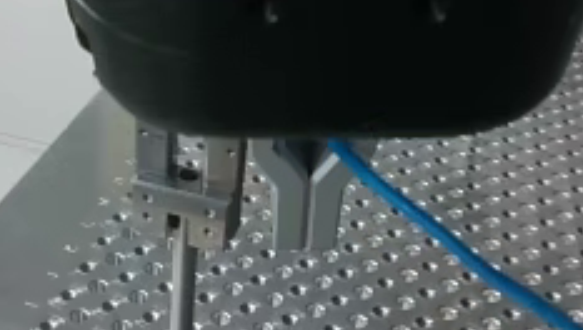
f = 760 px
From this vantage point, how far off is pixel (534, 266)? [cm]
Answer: Approx. 40.3 centimetres
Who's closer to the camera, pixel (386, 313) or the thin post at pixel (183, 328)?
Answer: The thin post at pixel (183, 328)
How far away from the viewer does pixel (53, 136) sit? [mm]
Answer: Approx. 1549 millimetres
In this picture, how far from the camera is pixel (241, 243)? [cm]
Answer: Approx. 38.7 centimetres
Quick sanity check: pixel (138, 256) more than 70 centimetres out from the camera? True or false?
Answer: False
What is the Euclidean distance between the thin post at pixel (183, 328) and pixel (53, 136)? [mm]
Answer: Approx. 1372 millimetres
